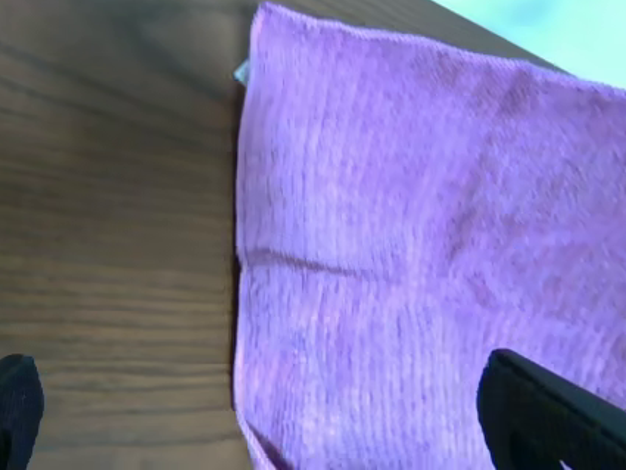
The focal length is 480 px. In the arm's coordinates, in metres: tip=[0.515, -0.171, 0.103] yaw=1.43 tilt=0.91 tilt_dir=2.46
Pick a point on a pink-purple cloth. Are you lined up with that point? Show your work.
Pink-purple cloth: pixel (477, 192)
Where the gripper would land if lowered vertically: (91, 359)
Error right in the image ≈ 0.220 m
Error up in the image ≈ 0.100 m
Image right, in the arm's axes = (cos(yaw), sin(yaw)) = (cos(1.43), sin(1.43)) = (0.140, 0.990)
Image up, in the arm's axes = (-sin(yaw), cos(yaw)) = (-0.990, 0.140)
Move = error right × image right + error up × image up = 0.220 × (0.140, 0.990) + 0.100 × (-0.990, 0.140) = (-0.068, 0.232) m
Target = tip + move = (0.515, -0.171) + (-0.068, 0.232) = (0.447, 0.061) m
Length of the move = √((-0.068)² + 0.232²) = 0.242 m
Lined up (within 0.02 m)? 0.242 ≥ 0.02, so no
